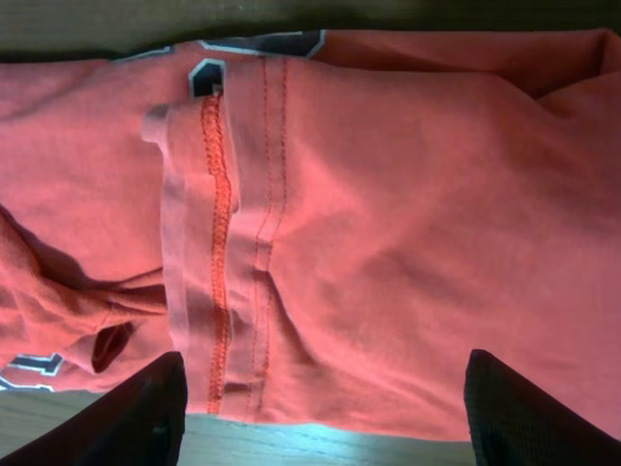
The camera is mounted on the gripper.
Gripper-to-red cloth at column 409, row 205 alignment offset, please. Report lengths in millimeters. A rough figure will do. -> 30 millimetres to the right, 18 millimetres up
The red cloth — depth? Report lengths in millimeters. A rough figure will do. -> ~149 millimetres
